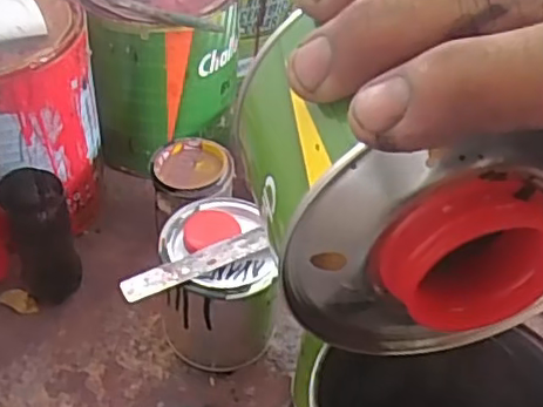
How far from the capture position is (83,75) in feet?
2.007

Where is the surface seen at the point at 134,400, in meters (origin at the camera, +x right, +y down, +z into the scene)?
(-0.115, 0.166, 0.592)

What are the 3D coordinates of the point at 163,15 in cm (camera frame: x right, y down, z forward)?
(-9.5, -16.6, 62.5)

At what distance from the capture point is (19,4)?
58.4cm

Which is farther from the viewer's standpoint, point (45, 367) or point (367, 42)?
point (45, 367)

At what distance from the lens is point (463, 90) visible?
147 millimetres

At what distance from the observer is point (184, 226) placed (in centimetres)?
57.7

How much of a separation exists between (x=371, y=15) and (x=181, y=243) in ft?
1.366

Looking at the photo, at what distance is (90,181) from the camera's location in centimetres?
68.6

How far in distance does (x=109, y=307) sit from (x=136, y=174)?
17.4 cm

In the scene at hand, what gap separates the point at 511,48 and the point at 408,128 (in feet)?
0.081

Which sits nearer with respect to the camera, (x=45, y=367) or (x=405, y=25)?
(x=405, y=25)

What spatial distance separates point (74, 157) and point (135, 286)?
17.5 centimetres

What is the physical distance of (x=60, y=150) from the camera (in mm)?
622

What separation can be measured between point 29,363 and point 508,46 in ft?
1.832

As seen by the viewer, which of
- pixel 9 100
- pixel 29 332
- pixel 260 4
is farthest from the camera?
pixel 260 4

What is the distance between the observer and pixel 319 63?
6.80 inches

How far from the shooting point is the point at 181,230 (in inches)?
22.59

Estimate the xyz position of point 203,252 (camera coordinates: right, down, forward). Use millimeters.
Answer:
(-53, 38, 550)

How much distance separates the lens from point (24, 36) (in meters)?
0.573

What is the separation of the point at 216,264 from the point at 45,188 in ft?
0.571

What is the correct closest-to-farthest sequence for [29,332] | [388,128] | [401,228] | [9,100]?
[388,128], [401,228], [9,100], [29,332]
